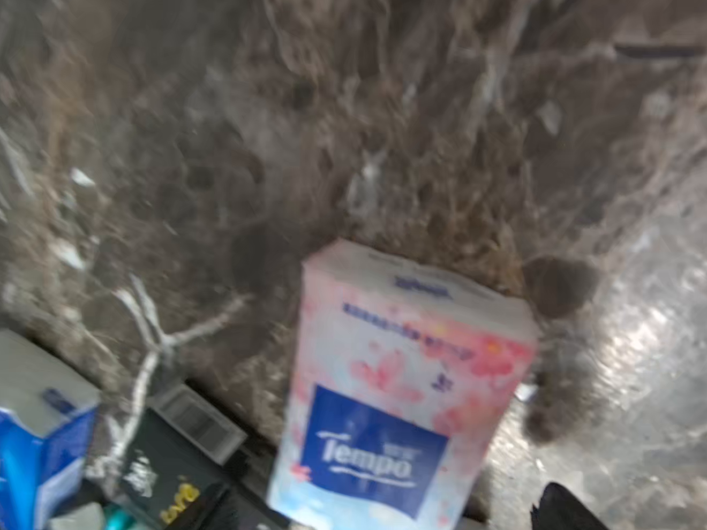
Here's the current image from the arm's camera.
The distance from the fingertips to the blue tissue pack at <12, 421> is 0.143 metres.
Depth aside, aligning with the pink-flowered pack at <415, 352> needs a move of 0.007 metres right and 0.040 metres up.
